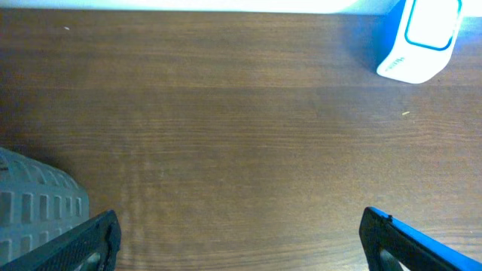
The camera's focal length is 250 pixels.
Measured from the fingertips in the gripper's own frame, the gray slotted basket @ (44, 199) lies 18.9 centimeters left, 8.5 centimeters down and 11.0 centimeters forward.
